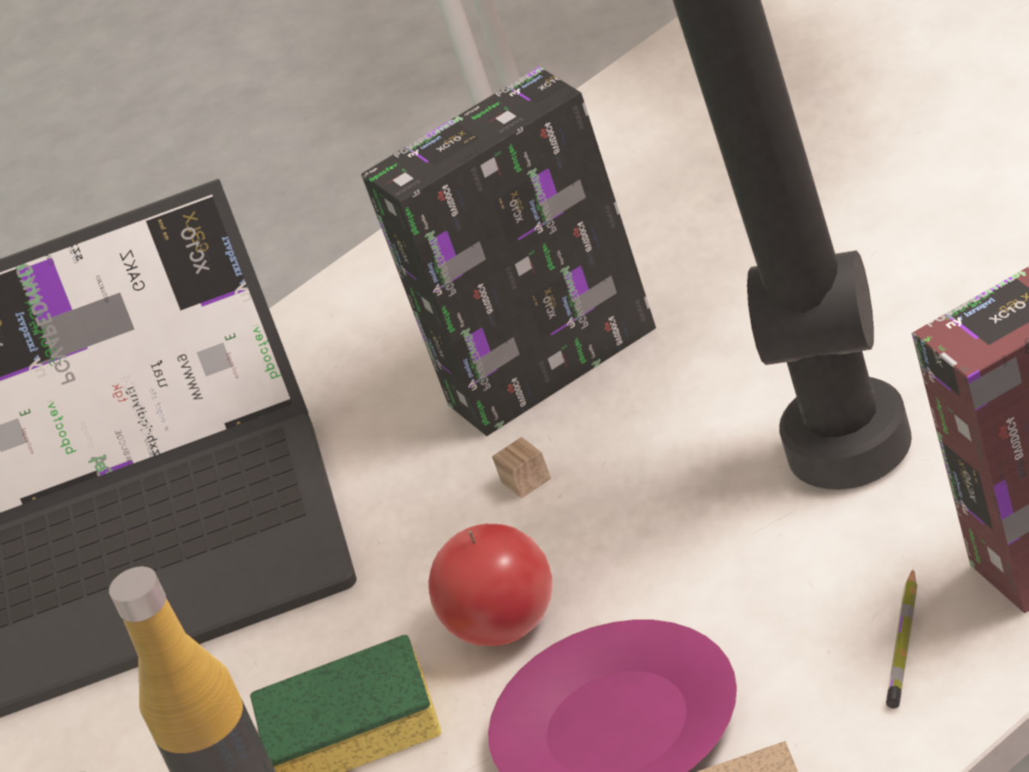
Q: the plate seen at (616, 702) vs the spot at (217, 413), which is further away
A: the spot at (217, 413)
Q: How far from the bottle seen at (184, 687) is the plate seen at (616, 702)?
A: 29 cm
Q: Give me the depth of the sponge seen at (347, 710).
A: 199 cm
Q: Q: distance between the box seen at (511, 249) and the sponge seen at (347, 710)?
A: 37 cm
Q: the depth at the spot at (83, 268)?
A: 226 cm
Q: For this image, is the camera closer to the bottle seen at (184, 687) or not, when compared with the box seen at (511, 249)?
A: yes
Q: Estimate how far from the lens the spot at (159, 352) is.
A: 228 cm
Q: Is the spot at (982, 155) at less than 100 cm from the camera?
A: no
